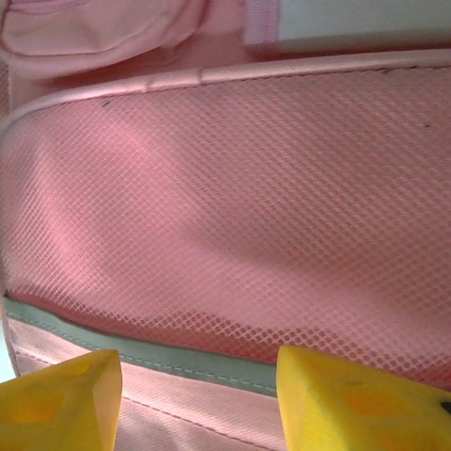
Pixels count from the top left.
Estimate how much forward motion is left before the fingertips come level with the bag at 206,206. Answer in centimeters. About 5.0 centimeters, forward only.
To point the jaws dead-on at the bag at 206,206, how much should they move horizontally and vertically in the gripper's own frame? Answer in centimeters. Go 0.4 centimeters to the right and 2.3 centimeters up.
